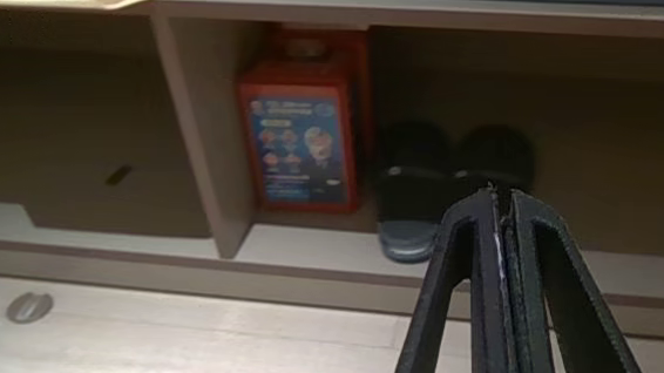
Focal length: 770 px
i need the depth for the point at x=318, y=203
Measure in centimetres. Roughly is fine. 105 cm.
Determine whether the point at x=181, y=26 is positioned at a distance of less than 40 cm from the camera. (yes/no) No.
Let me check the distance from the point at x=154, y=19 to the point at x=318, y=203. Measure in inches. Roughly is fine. 13 in.
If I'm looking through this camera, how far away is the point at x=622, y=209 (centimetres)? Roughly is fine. 99 cm.
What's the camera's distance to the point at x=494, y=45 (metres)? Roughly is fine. 1.26 m.
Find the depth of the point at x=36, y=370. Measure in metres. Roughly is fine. 0.99 m.
